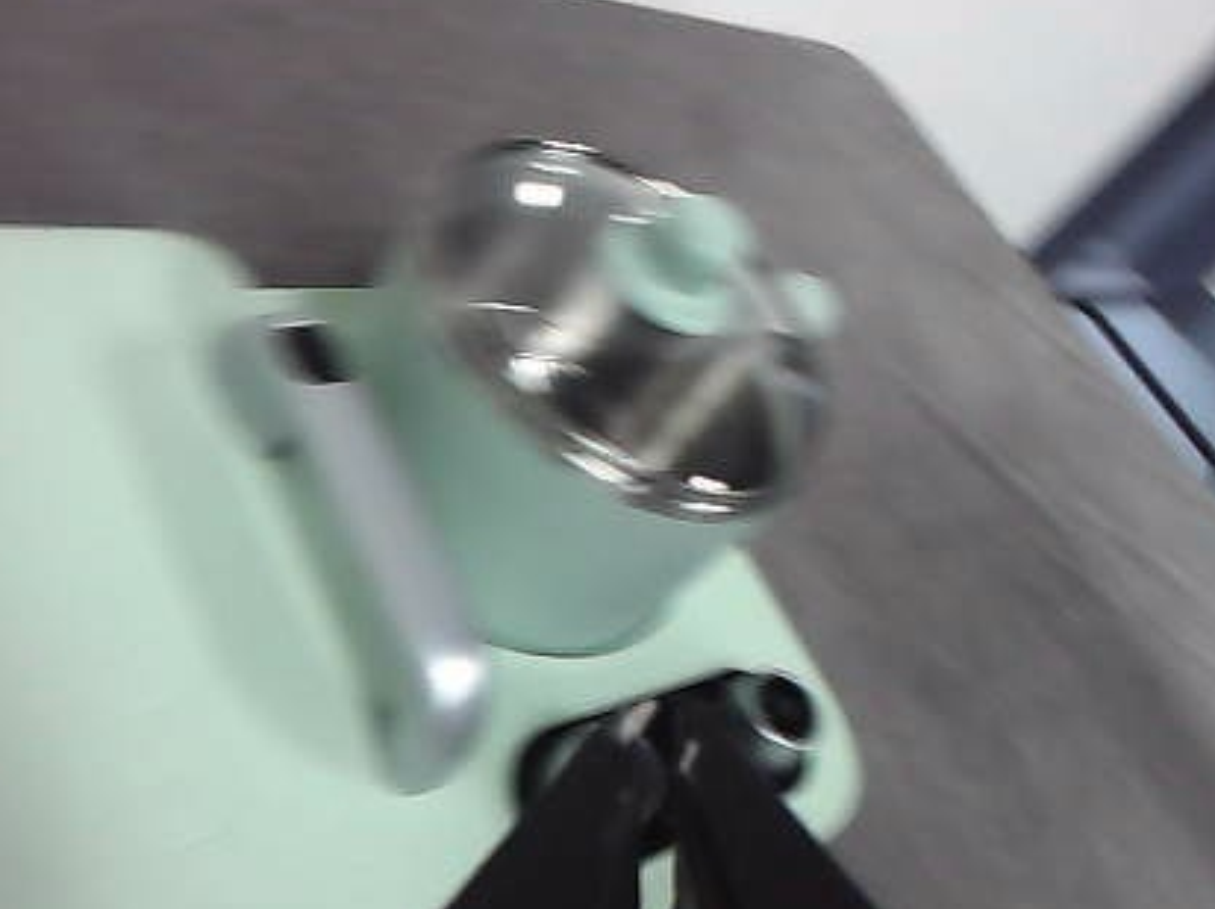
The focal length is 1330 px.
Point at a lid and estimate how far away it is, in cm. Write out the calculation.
Location: (610, 298)
Endpoints: (447, 205), (812, 437)
Size in pixels = √((812 - 447)² + (437 - 205)²) = 432 px
Physical size ≈ 14.7 cm
Distance = focal length · physical size / size in pixels = 1330 · 14.7 / 432 = 45.3 cm
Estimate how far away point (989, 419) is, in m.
0.856
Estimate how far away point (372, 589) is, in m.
0.338
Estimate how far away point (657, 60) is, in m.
0.927
